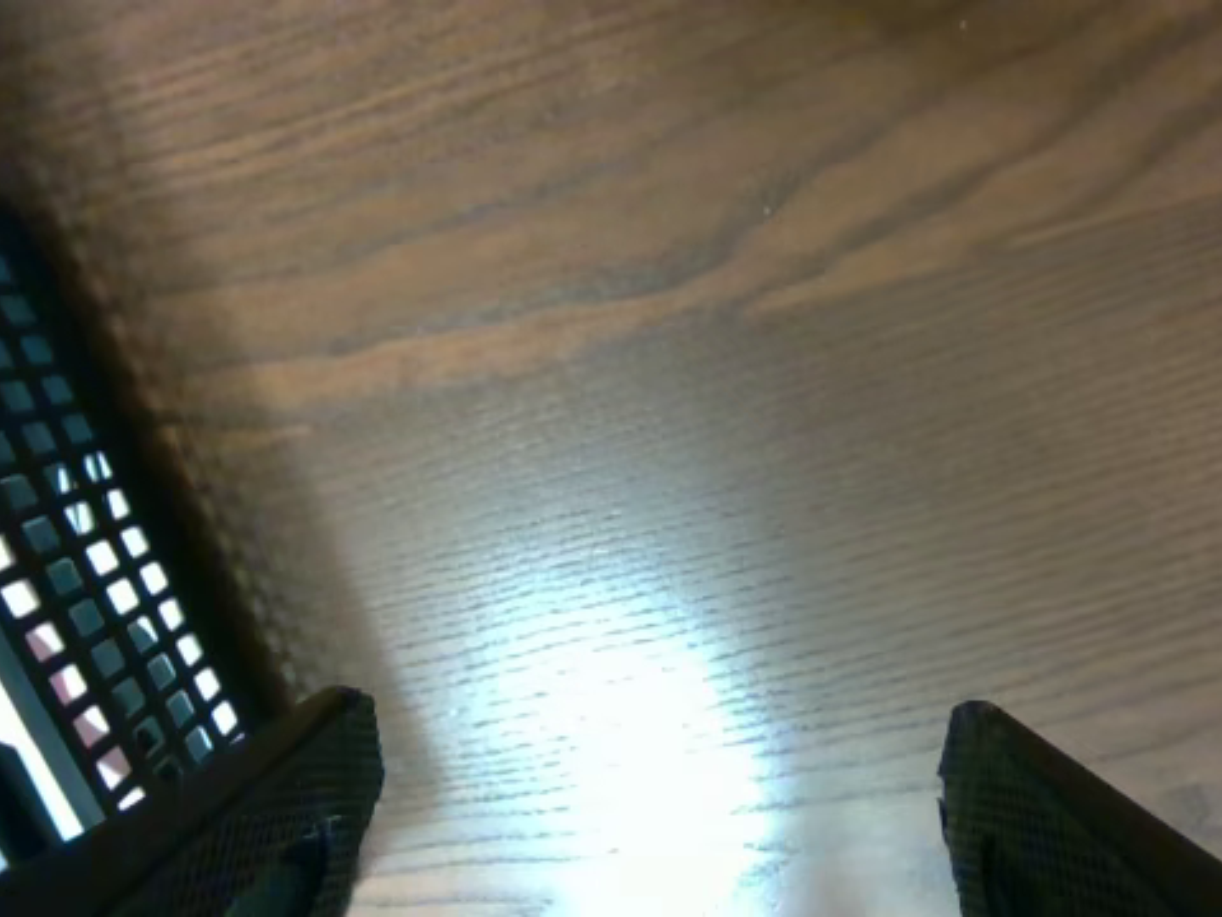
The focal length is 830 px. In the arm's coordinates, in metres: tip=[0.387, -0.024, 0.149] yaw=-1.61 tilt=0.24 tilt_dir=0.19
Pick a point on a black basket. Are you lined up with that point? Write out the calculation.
Black basket: pixel (42, 513)
Spot straight below the gripper: (686, 468)
Gap right in the image ≈ -0.170 m
Gap up in the image ≈ -0.006 m
Image right, in the arm's axes = (cos(yaw), sin(yaw)) = (cos(-1.61), sin(-1.61)) = (-0.039, -0.999)
Image up, in the arm's axes = (-sin(yaw), cos(yaw)) = (0.999, -0.039)
Move = gap right * image right + gap up * image up = -0.170 * (-0.039, -0.999) + (-0.006) * (0.999, -0.039) = (0.001, 0.170) m
Target = tip + move = (0.387, -0.024) + (0.001, 0.170) = (0.388, 0.146) m
Length of the move = sqrt(0.001^2 + 0.170^2) = 0.170 m
Lined up (within 0.02 m)? 0.170 >= 0.02, so no
